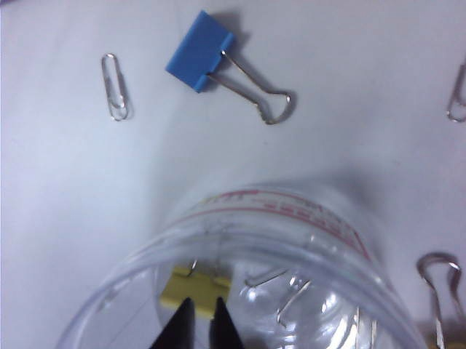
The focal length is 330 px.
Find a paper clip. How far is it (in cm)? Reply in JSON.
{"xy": [117, 102], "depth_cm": 14.1}
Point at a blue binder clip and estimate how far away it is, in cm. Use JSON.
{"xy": [206, 43], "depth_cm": 12.4}
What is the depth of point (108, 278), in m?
0.155
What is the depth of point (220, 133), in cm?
13.5
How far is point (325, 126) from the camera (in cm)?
12.7
